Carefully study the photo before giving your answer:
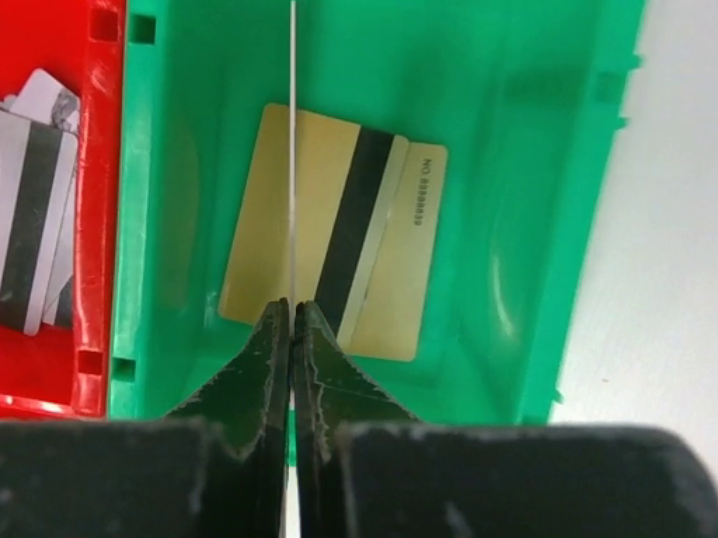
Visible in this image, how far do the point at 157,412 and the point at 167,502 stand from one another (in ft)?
0.520

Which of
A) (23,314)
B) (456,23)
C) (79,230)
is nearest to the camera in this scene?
(79,230)

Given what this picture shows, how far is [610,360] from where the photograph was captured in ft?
0.818

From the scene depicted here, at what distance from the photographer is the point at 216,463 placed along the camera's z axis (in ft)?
0.126

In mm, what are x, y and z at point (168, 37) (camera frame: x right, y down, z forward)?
(-47, -57, 143)

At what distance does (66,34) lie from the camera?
20.9 centimetres

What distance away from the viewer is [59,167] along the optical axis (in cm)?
21.7

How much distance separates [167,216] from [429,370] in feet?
0.404

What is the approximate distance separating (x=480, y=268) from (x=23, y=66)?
7.13 inches

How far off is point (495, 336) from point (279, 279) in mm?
84

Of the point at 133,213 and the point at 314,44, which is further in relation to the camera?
the point at 314,44

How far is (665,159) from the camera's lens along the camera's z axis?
0.753ft

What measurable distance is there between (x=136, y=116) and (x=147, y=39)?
0.019m

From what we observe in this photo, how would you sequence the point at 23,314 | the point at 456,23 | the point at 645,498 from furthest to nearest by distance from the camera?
the point at 23,314
the point at 456,23
the point at 645,498

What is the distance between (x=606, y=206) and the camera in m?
0.234

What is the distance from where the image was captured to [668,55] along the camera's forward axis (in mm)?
220

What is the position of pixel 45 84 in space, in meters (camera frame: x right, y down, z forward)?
(-0.115, -0.068, 0.209)

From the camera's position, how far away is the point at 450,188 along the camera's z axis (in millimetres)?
227

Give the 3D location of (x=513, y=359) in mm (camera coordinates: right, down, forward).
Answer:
(43, 25, 176)

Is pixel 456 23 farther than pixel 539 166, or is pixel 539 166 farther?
pixel 456 23

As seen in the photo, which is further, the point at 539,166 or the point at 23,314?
the point at 23,314

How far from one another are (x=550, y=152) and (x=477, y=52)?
6.4 centimetres

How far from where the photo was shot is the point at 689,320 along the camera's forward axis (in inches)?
9.68
